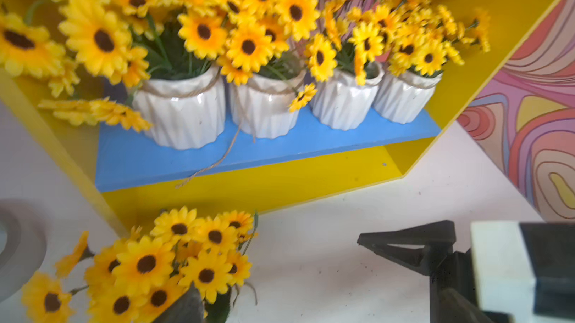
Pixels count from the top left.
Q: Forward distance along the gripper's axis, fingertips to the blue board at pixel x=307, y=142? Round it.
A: About 24 cm, forward only.
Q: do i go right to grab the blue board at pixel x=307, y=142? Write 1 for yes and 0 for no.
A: 0
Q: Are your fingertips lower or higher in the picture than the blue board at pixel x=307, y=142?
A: The fingertips are lower in the picture.
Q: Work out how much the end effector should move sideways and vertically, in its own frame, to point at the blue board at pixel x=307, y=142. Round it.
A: Go 1 cm to the left and 3 cm down.
